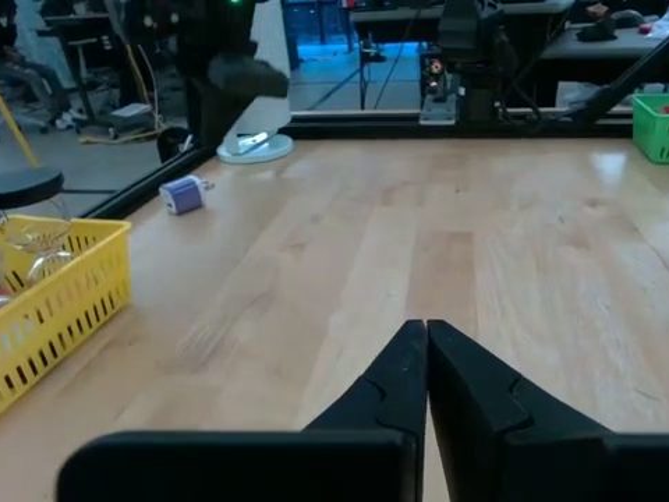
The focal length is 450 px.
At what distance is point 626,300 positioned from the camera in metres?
0.28

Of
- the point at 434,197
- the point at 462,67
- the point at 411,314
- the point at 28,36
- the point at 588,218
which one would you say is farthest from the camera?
the point at 28,36

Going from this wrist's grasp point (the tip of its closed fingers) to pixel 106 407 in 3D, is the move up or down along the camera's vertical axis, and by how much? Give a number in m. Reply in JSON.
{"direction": "down", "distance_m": 0.064}

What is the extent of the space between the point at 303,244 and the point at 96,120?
4188 millimetres

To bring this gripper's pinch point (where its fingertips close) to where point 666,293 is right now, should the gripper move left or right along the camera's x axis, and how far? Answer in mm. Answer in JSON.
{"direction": "right", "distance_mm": 204}

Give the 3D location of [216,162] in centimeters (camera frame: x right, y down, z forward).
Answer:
(-15.2, -11.6, 61.0)

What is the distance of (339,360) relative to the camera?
0.26 meters

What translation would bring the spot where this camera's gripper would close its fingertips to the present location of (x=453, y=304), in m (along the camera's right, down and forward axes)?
(0.059, 0.016, 0.190)

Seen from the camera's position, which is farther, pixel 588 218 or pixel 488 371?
pixel 588 218

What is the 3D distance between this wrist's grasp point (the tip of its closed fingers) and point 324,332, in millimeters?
185

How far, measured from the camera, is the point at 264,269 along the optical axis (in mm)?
364

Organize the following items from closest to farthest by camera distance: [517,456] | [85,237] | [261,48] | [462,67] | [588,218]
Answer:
[517,456] < [85,237] < [588,218] < [261,48] < [462,67]

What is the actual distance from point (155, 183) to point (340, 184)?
20.9 cm

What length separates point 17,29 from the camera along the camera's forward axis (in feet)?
12.11

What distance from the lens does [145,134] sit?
3828mm

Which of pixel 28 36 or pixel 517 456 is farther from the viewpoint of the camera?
pixel 28 36

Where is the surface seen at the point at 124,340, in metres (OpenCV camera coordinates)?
(-0.134, 0.058, 0.303)

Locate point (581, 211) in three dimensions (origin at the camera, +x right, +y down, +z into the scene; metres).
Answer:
(0.229, -0.037, 0.397)

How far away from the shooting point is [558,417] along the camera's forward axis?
0.190ft

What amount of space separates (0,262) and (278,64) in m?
0.39

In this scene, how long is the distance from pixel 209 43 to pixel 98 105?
4.24 metres

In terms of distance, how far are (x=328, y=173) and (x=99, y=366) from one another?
0.33 m

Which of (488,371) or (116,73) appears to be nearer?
(488,371)

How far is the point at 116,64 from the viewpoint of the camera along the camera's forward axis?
3.91 m

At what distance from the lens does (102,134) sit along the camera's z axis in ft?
12.82

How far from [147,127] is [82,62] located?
0.68 m

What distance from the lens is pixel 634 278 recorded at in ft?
0.99
